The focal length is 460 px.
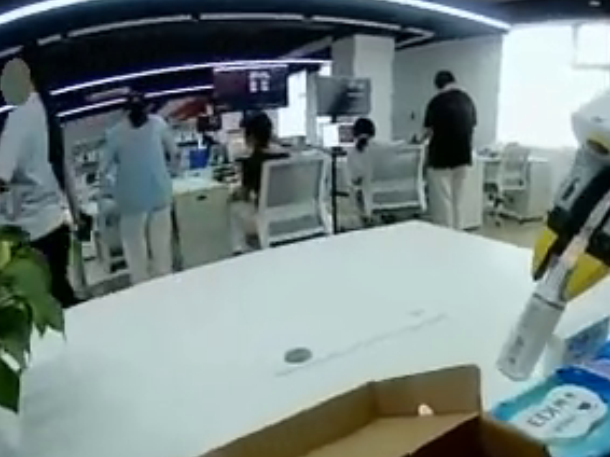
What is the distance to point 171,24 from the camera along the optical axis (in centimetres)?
489.6

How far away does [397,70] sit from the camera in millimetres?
6252

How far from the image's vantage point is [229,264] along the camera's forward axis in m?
1.11

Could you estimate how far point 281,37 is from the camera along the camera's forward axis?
6.19 metres

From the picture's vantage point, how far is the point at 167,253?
286.0cm

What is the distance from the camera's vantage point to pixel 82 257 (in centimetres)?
309.7

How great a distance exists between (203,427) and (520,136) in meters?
5.13

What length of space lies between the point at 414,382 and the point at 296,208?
238.4cm

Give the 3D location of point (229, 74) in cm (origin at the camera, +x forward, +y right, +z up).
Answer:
(316.3, -60.9, 111.7)

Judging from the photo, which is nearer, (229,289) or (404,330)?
(404,330)

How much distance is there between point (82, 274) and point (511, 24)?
505.8 cm

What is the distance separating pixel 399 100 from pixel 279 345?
605.3cm

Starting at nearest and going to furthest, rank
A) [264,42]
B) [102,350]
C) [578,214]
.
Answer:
[578,214] < [102,350] < [264,42]

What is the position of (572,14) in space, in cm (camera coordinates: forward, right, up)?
(402.8, 258.9, 257.7)

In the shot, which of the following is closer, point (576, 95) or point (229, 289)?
point (229, 289)

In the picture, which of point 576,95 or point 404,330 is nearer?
point 404,330

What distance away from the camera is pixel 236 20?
16.525 feet

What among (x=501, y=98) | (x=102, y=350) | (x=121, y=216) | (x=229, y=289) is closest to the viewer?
(x=102, y=350)

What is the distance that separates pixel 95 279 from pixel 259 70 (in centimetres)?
183.5

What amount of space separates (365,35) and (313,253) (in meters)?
5.43

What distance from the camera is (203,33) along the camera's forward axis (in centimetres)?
541.2

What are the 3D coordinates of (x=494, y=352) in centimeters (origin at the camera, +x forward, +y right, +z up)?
(55.3, 25.3, -16.5)

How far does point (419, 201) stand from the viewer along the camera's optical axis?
11.160ft
